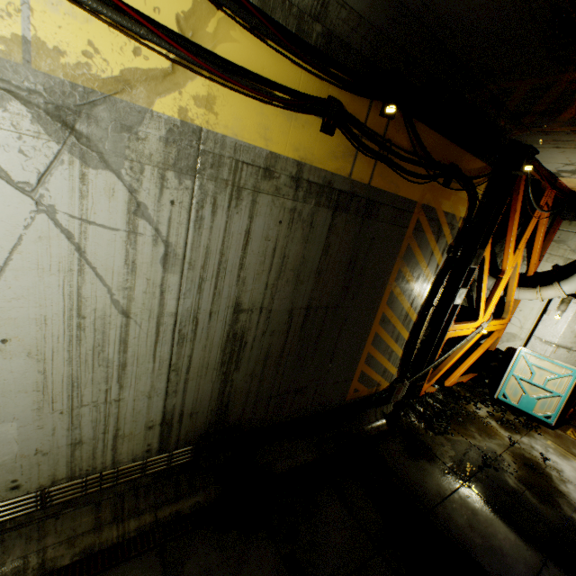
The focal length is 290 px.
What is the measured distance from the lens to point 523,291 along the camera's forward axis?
31.9ft

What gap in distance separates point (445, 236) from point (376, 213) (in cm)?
234

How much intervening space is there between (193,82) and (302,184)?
1.64m

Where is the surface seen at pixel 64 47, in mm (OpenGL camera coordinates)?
(-1721, 1853, -2217)

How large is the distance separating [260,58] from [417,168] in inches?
122

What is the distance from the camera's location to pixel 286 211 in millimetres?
3820

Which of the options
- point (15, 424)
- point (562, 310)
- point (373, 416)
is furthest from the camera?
point (562, 310)

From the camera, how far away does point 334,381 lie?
19.6 feet

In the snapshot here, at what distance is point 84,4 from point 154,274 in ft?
7.37

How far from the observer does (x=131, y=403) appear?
3688mm

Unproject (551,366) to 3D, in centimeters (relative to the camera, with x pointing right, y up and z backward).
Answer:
(846, -253, -926)

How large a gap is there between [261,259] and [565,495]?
29.6 ft

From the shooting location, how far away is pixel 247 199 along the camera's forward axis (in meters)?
3.46

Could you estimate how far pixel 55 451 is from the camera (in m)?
3.39

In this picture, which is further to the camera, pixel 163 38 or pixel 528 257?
pixel 528 257

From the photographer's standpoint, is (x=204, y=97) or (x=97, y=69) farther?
(x=204, y=97)

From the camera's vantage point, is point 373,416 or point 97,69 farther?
point 373,416

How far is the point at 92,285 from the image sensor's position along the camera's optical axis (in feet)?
9.64

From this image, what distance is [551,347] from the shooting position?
30.9 ft

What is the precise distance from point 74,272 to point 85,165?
3.32ft

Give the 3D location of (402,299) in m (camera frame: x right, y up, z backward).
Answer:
(2.45, -0.24, -6.15)

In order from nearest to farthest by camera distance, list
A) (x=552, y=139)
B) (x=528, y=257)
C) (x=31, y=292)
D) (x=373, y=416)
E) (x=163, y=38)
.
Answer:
(x=163, y=38) → (x=31, y=292) → (x=552, y=139) → (x=373, y=416) → (x=528, y=257)

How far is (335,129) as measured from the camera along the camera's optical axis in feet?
12.0
